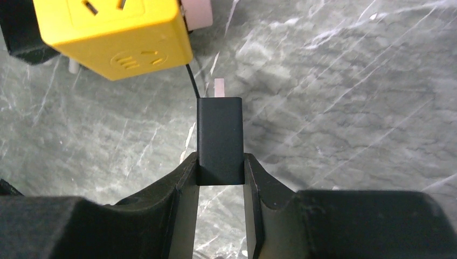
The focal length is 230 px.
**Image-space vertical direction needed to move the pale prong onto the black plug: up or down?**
down

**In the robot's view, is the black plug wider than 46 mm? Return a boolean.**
false

